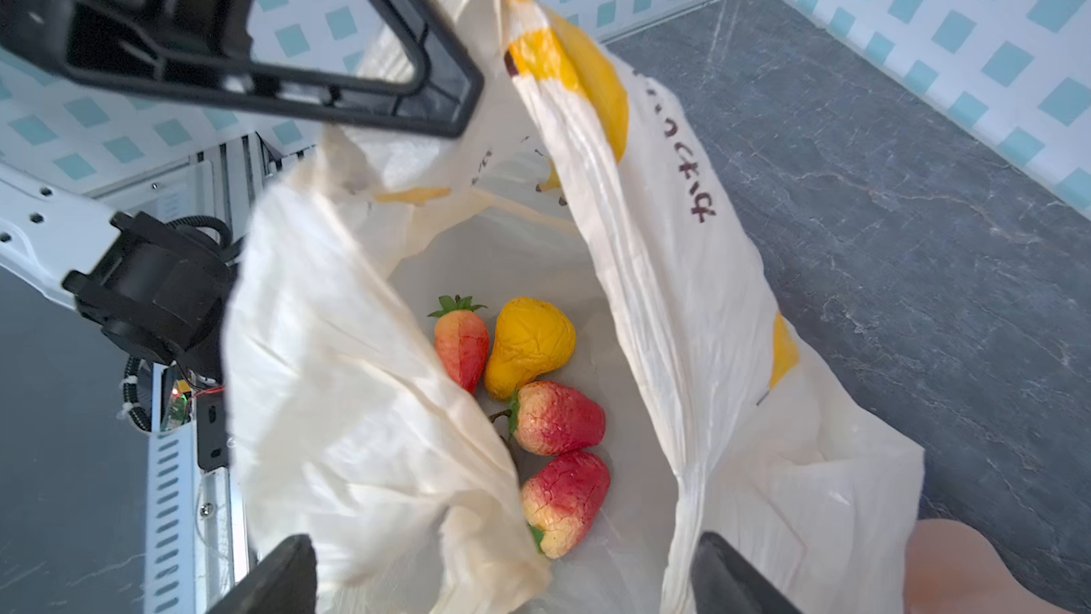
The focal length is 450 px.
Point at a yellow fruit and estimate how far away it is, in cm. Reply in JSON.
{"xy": [528, 344], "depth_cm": 34.2}
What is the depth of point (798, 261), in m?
0.41
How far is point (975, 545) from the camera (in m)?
0.24
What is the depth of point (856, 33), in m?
0.56
